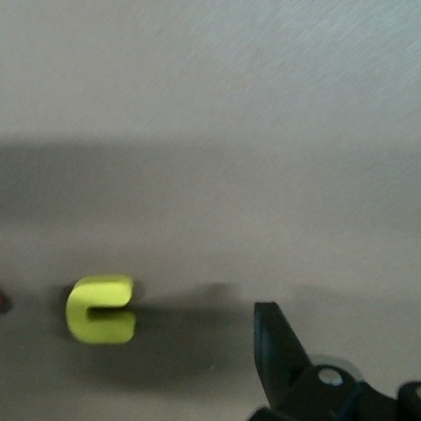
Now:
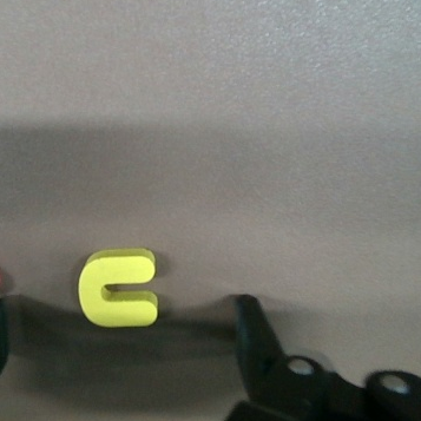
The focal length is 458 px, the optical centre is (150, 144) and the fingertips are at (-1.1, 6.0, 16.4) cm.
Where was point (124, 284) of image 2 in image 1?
[105, 307]
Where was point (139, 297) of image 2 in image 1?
[119, 318]
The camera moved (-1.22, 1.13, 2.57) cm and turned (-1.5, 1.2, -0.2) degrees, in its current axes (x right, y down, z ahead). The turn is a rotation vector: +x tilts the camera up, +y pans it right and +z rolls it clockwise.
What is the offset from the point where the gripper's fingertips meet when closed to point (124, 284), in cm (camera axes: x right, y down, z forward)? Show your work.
Same point in image 1: (105, 307)
Lens distortion: small
With the camera's turn undone = (105, 307) rotated by (1.5, -1.2, 0.2) degrees = (95, 294)
Parallax in x = 95 - 124 = -29 px
Pixels from centre = 95 - 150 = -55 px
Depth = (focal length × move right - pixels from centre × move ahead) / parallax = (458 × (-1.22) - (-55) × 2.57) / (-29) = (-558.76 - (-141.35)) / (-29) = -417.41 / (-29) = 14.4 cm
Right of the camera = (x - centre x) × depth / focal length = (124 - 150) × 14.4 / 458 = -0.8 cm
Down from the camera = (y - centre y) × depth / focal length = (284 - 144) × 14.4 / 458 = 4.4 cm
From the fingertips = (right, down, depth) - fingertips = (-0.8, 4.4, 14.4) - (-1.1, 6.0, 16.4) = (0.3, -1.6, -2.0) cm
If I closed now, would that point be between the fingertips? maybe
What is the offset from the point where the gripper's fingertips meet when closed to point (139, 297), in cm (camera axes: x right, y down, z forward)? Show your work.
Same point in image 1: (119, 318)
Lens distortion: small
With the camera's turn undone = (119, 318) rotated by (1.5, -1.2, 0.2) degrees = (109, 305)
Parallax in x = 109 - 139 = -30 px
Pixels from centre = 109 - 150 = -41 px
Depth = (focal length × move right - pixels from centre × move ahead) / parallax = (458 × (-1.22) - (-41) × 2.57) / (-30) = (-558.76 - (-105.37)) / (-30) = -453.39 / (-30) = 15.1 cm
Right of the camera = (x - centre x) × depth / focal length = (139 - 150) × 15.1 / 458 = -0.4 cm
Down from the camera = (y - centre y) × depth / focal length = (297 - 144) × 15.1 / 458 = 5.0 cm
From the fingertips = (right, down, depth) - fingertips = (-0.4, 5.0, 15.1) - (-1.1, 6.0, 16.4) = (0.7, -1.0, -1.3) cm
If I closed now, would that point be between the fingertips? maybe
